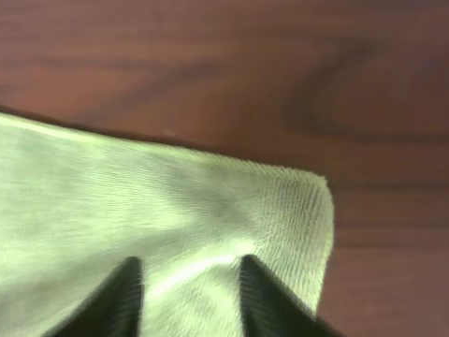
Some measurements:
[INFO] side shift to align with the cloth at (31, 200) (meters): 0.08 to the left
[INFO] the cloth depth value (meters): 0.16
